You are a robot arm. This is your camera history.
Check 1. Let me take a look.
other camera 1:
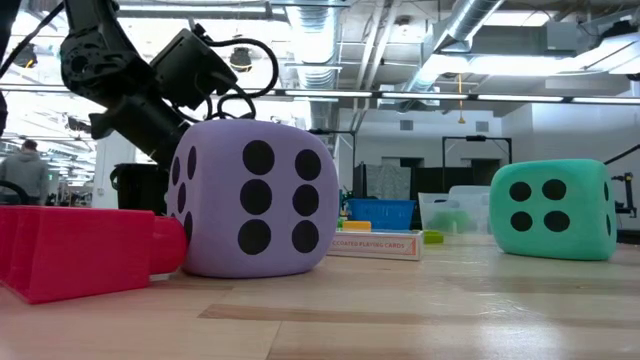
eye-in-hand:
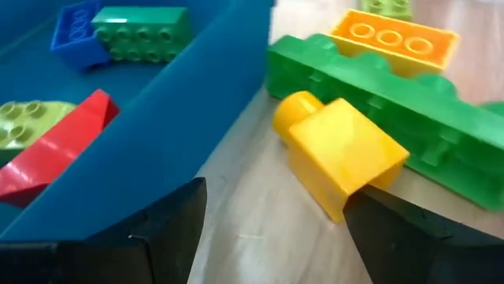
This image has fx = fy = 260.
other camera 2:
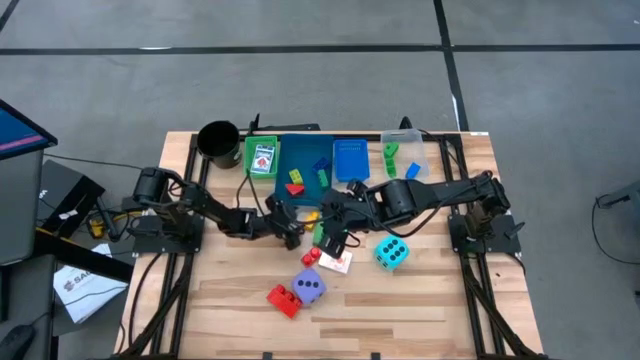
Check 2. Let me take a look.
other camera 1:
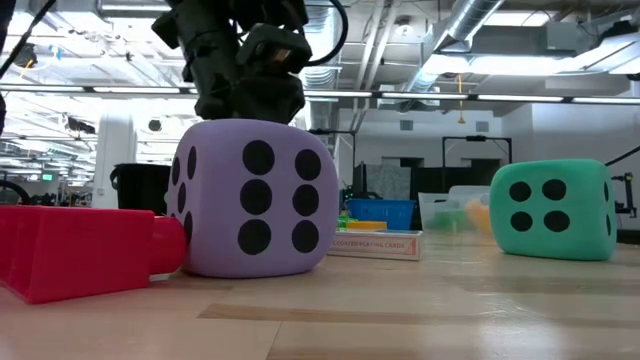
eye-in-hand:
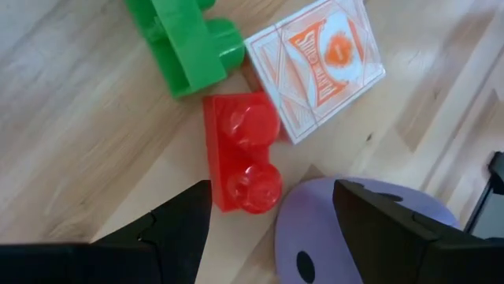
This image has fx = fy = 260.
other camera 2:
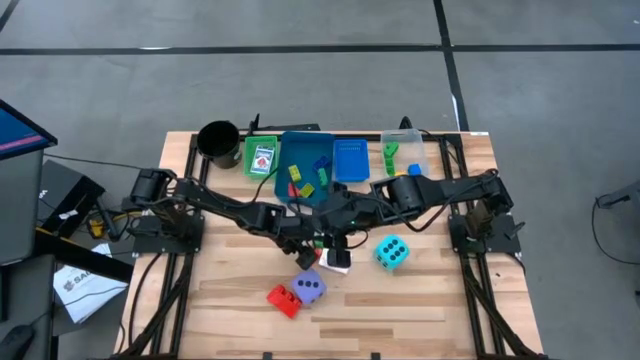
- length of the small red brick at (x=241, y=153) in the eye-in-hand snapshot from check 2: 0.06 metres
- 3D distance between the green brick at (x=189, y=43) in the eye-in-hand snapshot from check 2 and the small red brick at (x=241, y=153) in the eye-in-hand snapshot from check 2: 0.05 metres
